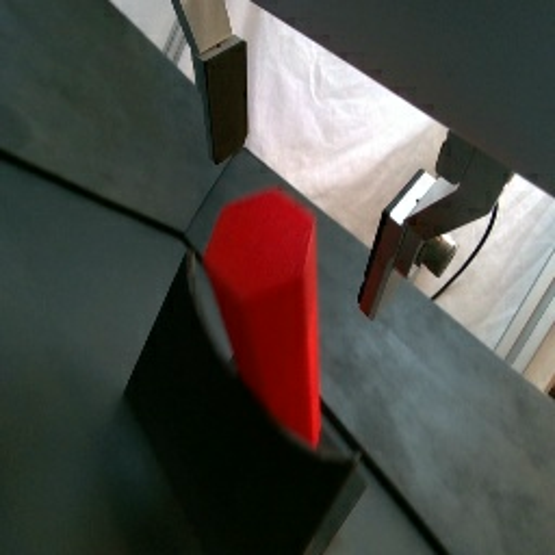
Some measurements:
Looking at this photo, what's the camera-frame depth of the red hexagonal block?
Roughly 11.7 centimeters.
